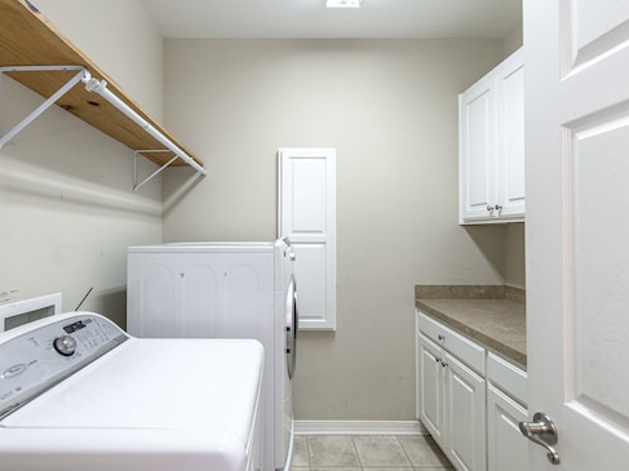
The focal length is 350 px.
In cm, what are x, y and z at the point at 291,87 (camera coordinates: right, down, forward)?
(-18, -107, 253)

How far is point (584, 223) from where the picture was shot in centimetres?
76

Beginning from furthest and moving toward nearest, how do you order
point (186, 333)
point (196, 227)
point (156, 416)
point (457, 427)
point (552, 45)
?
point (196, 227)
point (457, 427)
point (186, 333)
point (552, 45)
point (156, 416)

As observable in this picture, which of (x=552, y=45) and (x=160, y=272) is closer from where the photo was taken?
(x=552, y=45)

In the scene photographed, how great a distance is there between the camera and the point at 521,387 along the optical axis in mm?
1403

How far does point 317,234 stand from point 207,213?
80 centimetres

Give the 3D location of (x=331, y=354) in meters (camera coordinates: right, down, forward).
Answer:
(0.11, 0.85, 2.50)

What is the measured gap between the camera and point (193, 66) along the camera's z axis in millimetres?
2487

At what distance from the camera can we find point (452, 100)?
2.64 meters

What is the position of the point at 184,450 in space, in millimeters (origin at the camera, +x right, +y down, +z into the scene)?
(-247, 406, 632)

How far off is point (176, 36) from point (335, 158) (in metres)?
1.44

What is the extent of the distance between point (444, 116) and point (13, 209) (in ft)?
8.50

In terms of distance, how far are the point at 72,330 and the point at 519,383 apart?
1.62m

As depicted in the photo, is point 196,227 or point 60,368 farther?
point 196,227

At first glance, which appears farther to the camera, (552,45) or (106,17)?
(106,17)

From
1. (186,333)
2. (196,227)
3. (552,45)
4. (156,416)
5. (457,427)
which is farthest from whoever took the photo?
(196,227)

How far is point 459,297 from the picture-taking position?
2577mm

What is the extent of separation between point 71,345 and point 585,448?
4.24ft

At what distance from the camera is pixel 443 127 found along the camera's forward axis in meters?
2.63

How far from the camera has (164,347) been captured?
1171 mm

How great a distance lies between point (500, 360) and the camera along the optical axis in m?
1.55

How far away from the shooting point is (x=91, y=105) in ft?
4.11

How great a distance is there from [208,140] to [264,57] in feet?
2.35
